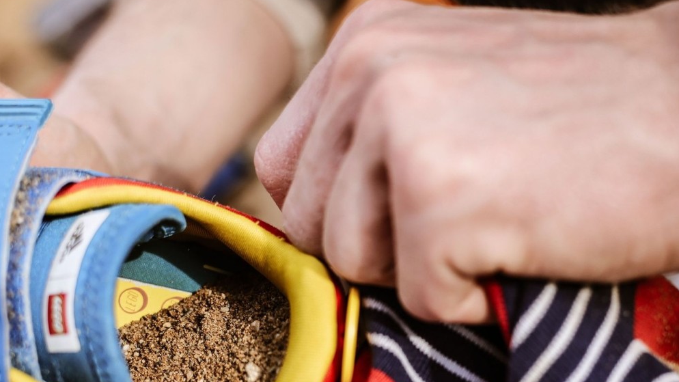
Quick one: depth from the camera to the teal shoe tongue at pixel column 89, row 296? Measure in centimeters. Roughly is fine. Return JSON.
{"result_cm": 22}

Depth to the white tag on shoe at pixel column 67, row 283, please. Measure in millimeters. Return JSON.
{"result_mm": 227}

